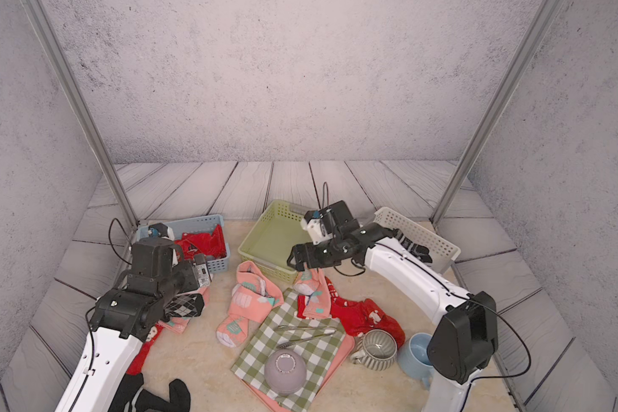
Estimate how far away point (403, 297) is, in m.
1.017
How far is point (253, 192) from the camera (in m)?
1.173
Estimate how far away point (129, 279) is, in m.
0.518
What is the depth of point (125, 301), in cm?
47.3
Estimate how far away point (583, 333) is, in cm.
69.4
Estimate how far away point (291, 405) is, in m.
0.792
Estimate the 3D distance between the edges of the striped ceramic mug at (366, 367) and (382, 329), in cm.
11.8
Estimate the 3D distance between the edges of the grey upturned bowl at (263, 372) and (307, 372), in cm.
11.5
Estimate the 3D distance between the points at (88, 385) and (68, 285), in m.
0.556
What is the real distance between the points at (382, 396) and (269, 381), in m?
0.296
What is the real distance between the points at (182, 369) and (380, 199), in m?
0.898
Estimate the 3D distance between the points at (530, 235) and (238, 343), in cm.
82.9
